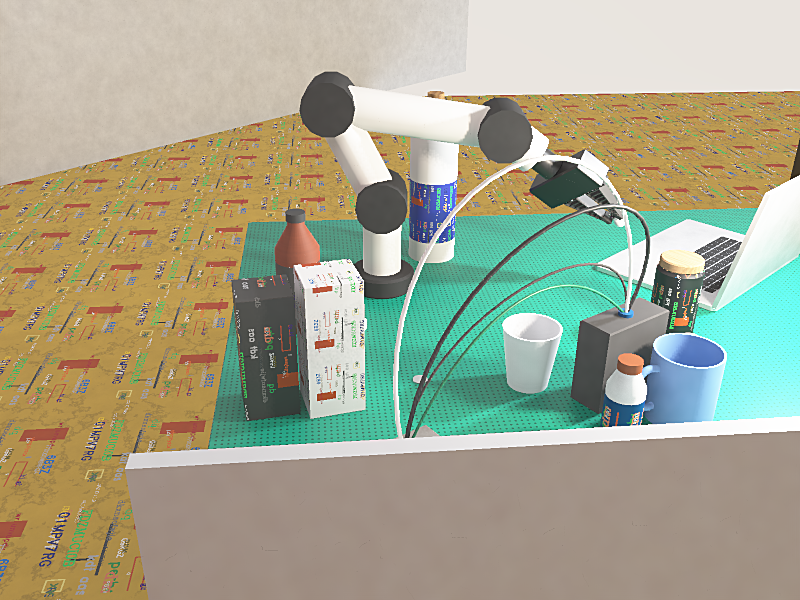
Operator: Which lies at a shorter distance from the camera: the jar @ [679, 288] or the box @ [266, 346]?
Robot: box
Operator: Depth of the bottle @ [625, 393] from the viewer in millimetres? Digits only.
Robot: 958
Operator: What's the distance to pixel [691, 397] from the camera position in millimetres? Digits only.
Robot: 1007
Operator: Estimate depth: pixel [314, 378]. In millimetres, please. Digits only.
Robot: 1028
Operator: Camera-to-pixel [234, 140] range in millimetres? Digits only.
Robot: 4488
Operator: Give me the depth of pixel [511, 350]. In millimetres, please. Digits only.
Robot: 1090
Operator: Let me know whether pixel [586, 349] is farther from the camera than 2000 mm.
Robot: No.
